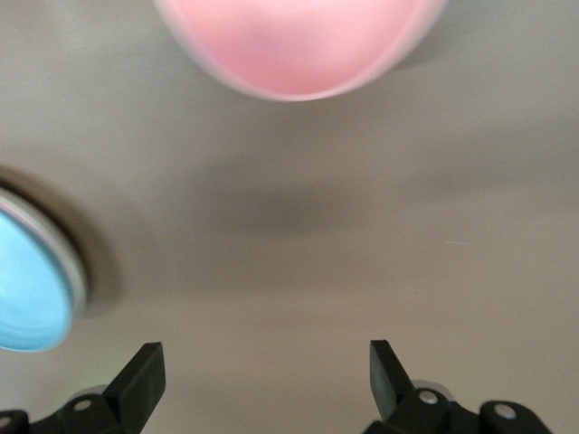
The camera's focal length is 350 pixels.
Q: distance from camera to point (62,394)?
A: 54.5 cm
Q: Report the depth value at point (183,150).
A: 28.0 cm
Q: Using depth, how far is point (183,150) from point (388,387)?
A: 23.0 cm
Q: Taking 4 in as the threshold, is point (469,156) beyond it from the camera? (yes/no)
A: yes
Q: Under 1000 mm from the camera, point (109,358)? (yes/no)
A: yes
